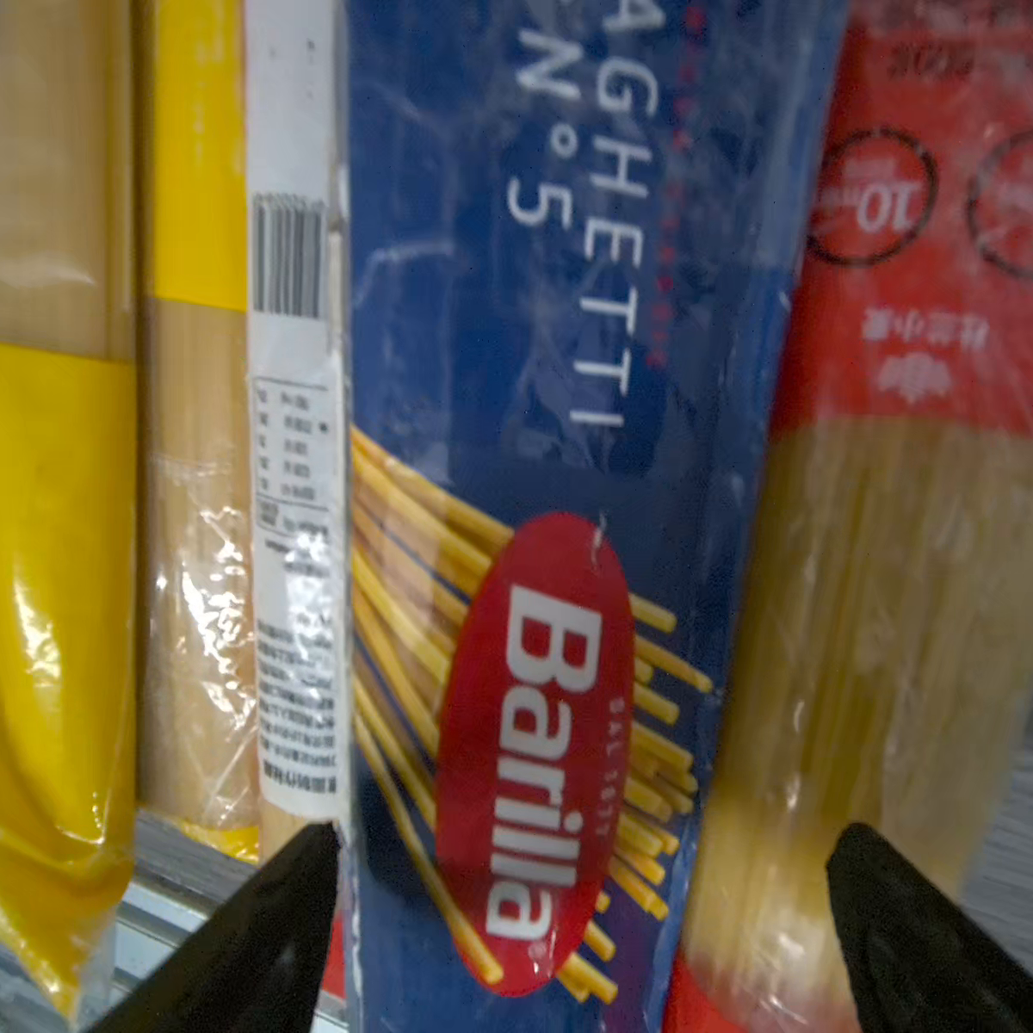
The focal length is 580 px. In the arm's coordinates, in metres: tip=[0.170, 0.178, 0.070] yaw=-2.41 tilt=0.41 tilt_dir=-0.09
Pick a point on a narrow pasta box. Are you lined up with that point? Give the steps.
Narrow pasta box: pixel (587, 145)
Going straight down, the gripper lands at: (589, 833)
Offset right in the image ≈ 0.002 m
Offset up in the image ≈ 0.098 m
Image right, in the arm's axes = (cos(yaw), sin(yaw)) = (cos(-2.41), sin(-2.41)) = (-0.744, -0.668)
Image up, in the arm's axes = (-sin(yaw), cos(yaw)) = (0.668, -0.744)
Move = offset right · image right + offset up · image up = 0.002 · (-0.744, -0.668) + 0.098 · (0.668, -0.744) = (0.064, -0.074) m
New position = tip + move = (0.170, 0.178) + (0.064, -0.074) = (0.234, 0.104) m
Distance to move = √(0.064² + (-0.074)²) = 0.098 m
Lined up (within 0.02 m)? 0.098 ≥ 0.02, so no
